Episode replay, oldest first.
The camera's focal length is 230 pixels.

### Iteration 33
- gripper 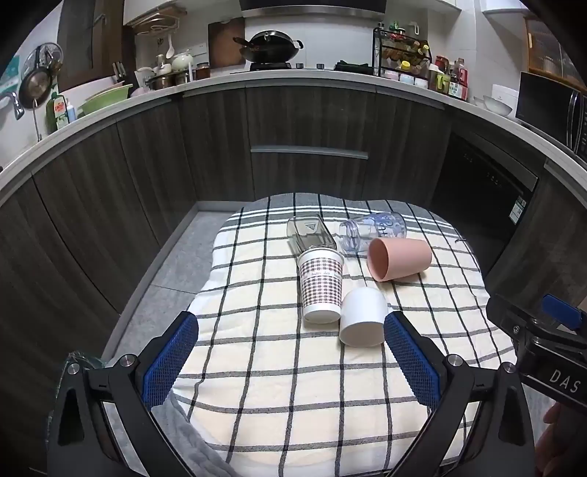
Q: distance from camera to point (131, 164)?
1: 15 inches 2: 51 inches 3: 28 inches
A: 3

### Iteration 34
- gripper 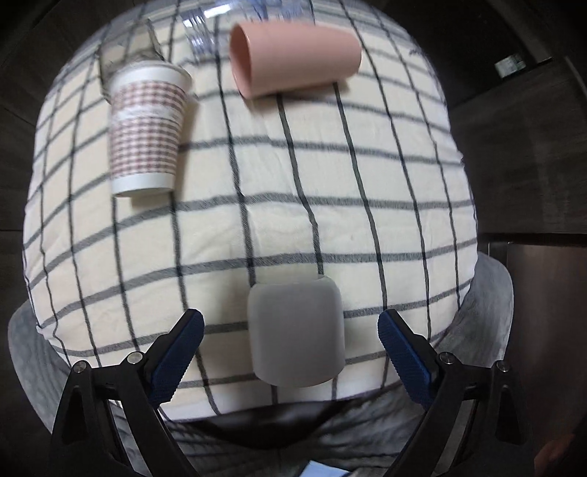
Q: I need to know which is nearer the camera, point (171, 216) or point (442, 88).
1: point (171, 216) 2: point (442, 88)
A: 1

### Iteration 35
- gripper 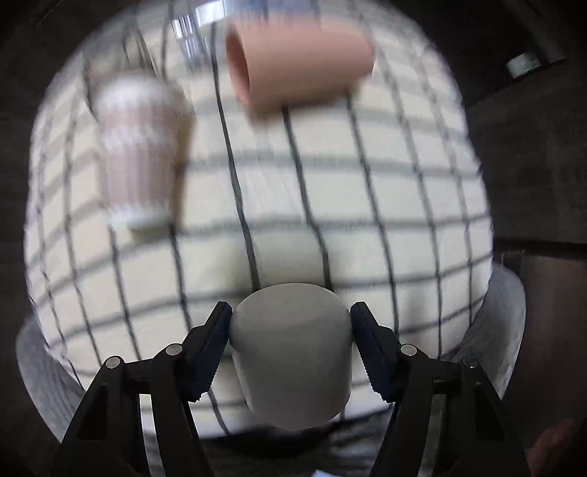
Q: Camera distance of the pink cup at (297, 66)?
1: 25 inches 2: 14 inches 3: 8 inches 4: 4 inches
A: 4
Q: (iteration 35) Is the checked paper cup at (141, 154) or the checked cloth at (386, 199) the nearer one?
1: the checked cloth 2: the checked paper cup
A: 2
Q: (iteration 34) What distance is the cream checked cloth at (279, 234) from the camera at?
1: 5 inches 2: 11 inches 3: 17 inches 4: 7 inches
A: 4
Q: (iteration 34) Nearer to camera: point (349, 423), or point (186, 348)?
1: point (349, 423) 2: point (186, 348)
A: 2
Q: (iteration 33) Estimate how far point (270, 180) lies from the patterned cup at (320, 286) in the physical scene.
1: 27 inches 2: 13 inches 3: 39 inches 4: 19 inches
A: 3
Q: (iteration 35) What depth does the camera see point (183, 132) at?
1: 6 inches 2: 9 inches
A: 1
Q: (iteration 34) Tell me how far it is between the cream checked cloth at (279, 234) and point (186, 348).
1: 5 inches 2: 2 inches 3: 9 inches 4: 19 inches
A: 1
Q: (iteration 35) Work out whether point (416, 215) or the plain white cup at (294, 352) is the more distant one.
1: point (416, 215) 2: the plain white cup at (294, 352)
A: 1
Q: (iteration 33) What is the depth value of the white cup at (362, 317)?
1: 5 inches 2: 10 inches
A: 2
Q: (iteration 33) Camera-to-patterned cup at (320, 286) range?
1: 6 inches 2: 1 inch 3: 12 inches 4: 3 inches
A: 3
